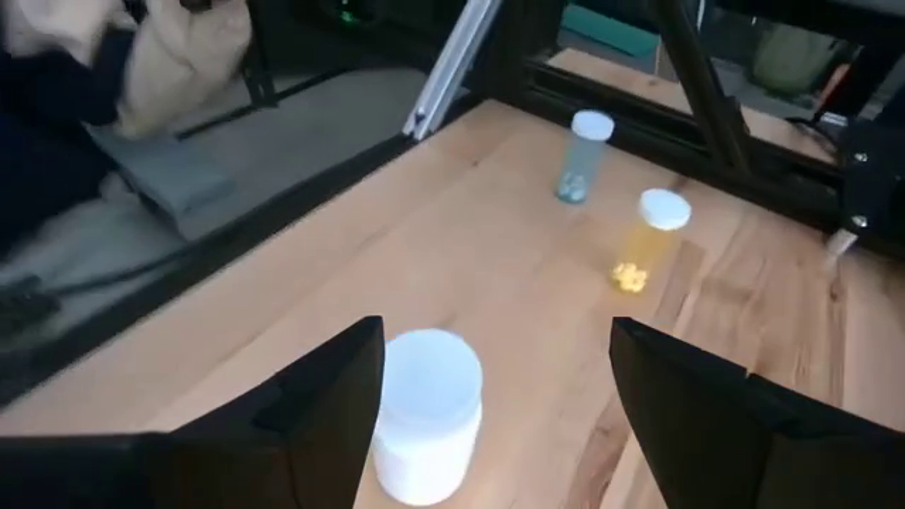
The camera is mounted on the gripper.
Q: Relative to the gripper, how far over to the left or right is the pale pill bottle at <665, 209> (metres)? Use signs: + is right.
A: +0.096
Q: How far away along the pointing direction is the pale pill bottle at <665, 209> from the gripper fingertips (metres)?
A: 0.135
